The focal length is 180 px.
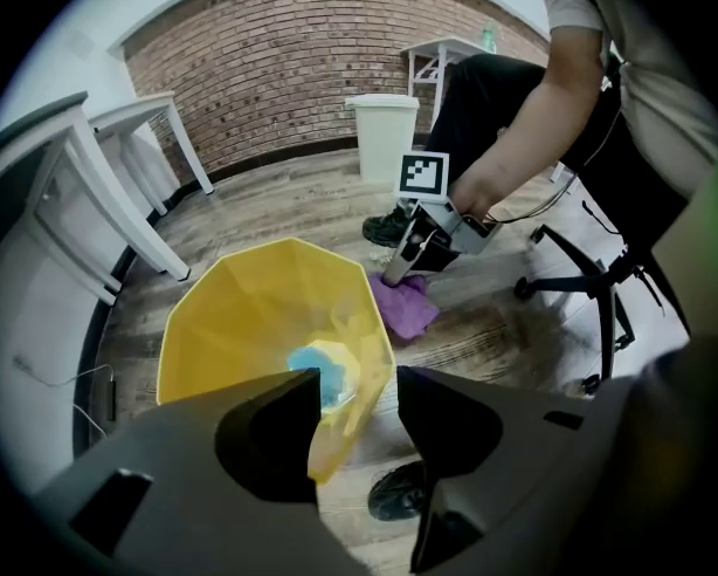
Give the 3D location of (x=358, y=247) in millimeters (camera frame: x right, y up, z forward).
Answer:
(-2, 135, 578)

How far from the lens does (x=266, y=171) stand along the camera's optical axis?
1053 mm

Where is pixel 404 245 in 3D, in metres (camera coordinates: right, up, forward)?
(0.060, 0.057, 0.228)

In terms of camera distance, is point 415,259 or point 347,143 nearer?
point 415,259

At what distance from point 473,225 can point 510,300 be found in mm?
416

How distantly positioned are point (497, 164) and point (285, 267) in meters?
0.317

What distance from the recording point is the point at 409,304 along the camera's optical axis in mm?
259

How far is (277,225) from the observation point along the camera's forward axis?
2.207ft

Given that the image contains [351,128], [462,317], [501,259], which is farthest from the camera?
[351,128]

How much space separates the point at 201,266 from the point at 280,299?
62.2cm

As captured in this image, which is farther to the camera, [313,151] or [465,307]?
[313,151]

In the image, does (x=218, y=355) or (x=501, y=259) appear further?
(x=501, y=259)

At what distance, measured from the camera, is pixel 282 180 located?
3.029ft

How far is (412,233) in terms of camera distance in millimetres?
223

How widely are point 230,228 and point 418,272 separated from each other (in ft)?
2.767

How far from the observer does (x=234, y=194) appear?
895 millimetres

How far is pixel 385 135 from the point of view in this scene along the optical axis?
64.7 cm

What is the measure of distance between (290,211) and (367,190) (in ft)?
1.250

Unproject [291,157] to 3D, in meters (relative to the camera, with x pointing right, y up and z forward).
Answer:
(-0.530, 1.022, 1.143)

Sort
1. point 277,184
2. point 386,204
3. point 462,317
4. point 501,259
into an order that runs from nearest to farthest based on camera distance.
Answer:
point 462,317 → point 501,259 → point 386,204 → point 277,184

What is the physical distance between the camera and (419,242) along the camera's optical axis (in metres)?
0.224

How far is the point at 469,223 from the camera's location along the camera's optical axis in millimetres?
211

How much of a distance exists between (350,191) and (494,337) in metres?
0.832
